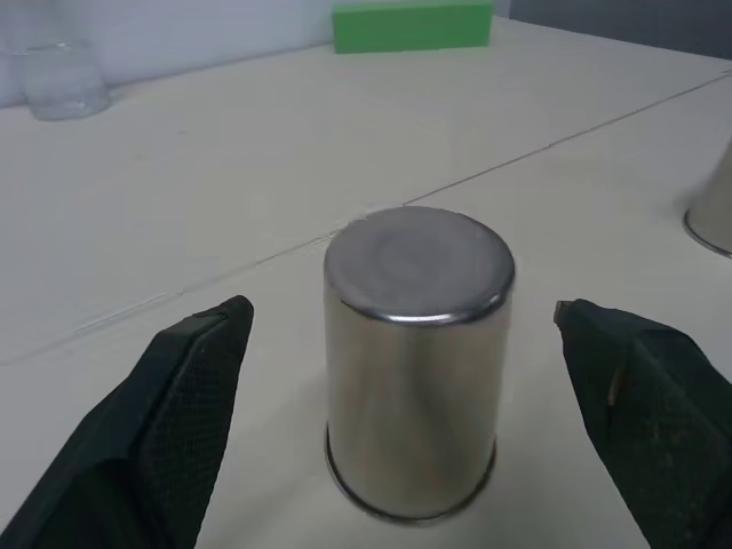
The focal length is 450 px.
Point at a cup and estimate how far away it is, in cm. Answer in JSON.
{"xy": [418, 356], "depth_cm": 10.1}
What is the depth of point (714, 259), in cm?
23.4
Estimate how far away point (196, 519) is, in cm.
7.0
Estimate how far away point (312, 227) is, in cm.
27.0
